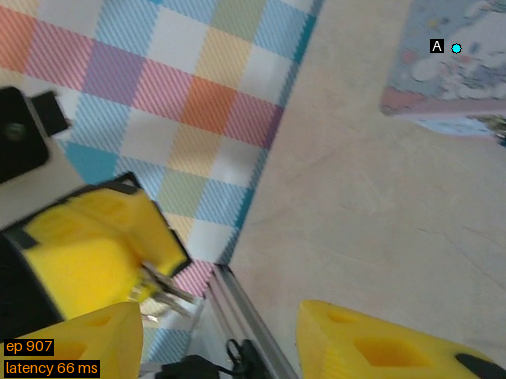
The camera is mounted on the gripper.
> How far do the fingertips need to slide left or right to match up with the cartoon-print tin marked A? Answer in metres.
0.172 metres to the right
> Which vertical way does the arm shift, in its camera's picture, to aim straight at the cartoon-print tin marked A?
Up
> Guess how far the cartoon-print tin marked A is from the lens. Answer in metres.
About 0.252 metres
